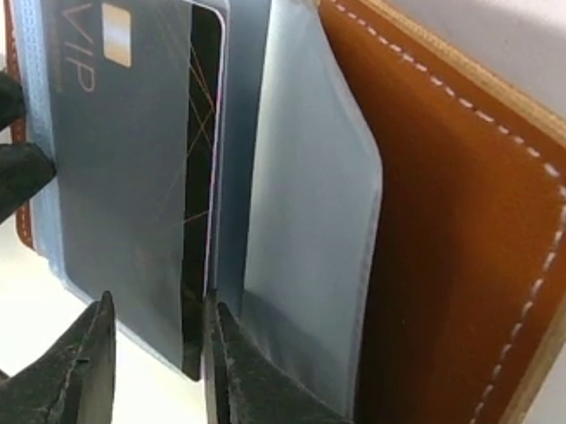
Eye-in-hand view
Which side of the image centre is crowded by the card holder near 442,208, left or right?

Right.

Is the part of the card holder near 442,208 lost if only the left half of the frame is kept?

Yes.

